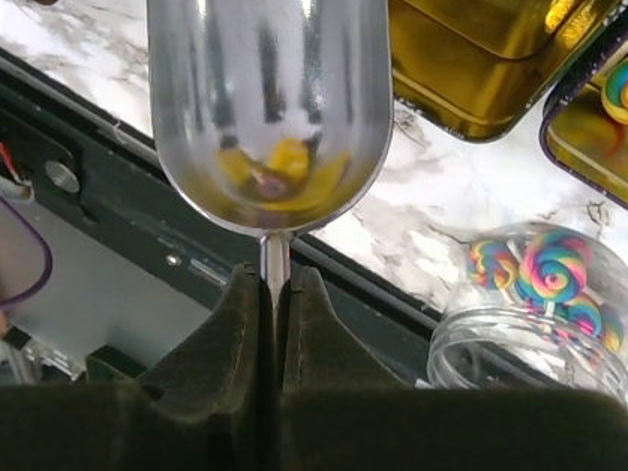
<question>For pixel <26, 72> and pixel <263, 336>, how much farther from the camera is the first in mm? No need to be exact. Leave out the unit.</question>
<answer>267</answer>
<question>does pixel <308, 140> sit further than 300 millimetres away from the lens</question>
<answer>no</answer>
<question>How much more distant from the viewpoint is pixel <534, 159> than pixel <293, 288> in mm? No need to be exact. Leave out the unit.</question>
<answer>117</answer>
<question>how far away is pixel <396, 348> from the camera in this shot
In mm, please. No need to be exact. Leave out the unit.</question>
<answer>404</answer>
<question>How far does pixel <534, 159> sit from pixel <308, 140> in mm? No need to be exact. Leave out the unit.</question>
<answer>157</answer>
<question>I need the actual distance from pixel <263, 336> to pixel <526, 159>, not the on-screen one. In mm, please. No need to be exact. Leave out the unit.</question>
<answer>180</answer>
